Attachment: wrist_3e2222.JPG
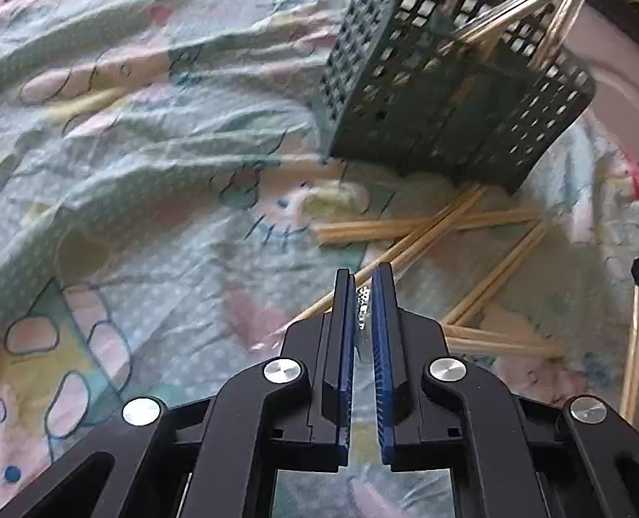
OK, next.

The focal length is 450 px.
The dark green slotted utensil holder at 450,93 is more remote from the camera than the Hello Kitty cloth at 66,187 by 5.5 cm.
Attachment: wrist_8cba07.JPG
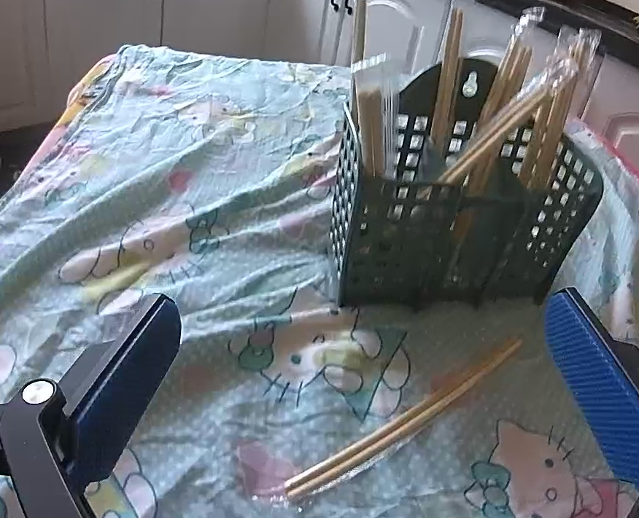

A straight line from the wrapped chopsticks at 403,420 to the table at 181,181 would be 27.1 cm long.
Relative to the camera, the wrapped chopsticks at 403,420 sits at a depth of 24.7 cm.
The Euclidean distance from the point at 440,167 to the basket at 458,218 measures 3.6 cm.
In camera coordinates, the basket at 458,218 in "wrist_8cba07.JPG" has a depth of 26.6 cm.
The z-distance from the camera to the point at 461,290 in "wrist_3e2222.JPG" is 25.6 cm.
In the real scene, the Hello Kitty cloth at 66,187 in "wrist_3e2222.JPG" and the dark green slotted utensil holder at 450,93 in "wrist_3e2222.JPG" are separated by 22.7 cm, point to point.
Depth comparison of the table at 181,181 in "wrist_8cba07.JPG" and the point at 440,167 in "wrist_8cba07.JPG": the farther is the table at 181,181 in "wrist_8cba07.JPG".
